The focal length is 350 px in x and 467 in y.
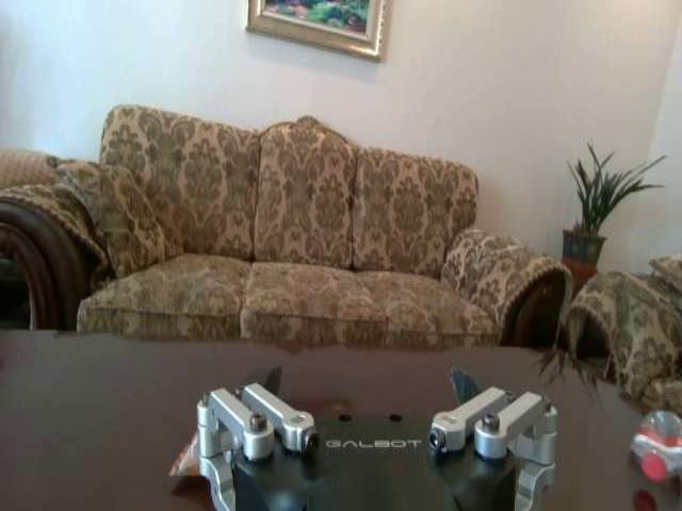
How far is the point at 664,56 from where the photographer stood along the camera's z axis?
2.549 m

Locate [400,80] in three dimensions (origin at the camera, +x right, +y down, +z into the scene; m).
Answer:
(0.352, -0.874, 2.216)

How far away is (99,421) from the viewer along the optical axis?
0.576 m

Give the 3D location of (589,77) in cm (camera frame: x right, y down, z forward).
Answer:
(175.2, -99.2, 245.8)

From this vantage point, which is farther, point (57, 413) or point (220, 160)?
point (220, 160)

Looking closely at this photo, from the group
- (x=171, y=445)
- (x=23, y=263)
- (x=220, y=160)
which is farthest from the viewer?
(x=220, y=160)

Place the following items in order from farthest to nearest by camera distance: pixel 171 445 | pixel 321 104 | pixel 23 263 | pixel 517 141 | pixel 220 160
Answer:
pixel 517 141 > pixel 321 104 > pixel 220 160 > pixel 23 263 > pixel 171 445

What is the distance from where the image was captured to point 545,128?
2.459m

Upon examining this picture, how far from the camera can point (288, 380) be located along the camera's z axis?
76.4 centimetres

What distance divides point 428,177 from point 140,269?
151.2 centimetres

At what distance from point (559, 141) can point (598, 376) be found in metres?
1.933

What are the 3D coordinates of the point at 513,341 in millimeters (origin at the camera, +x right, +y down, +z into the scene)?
(747, 266, 1533)

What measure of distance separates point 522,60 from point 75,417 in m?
2.725

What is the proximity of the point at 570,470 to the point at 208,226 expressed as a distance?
5.401 feet

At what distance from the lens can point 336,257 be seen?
1.917 meters

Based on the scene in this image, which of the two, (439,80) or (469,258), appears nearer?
(469,258)

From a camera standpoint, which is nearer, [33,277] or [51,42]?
[33,277]

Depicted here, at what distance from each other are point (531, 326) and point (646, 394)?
43.0 cm

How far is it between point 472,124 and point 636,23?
52.91 inches

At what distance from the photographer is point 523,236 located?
2.527 m

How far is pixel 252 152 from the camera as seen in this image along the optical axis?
6.051 ft

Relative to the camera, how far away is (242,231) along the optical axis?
5.947 feet

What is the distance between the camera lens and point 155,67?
6.345 feet
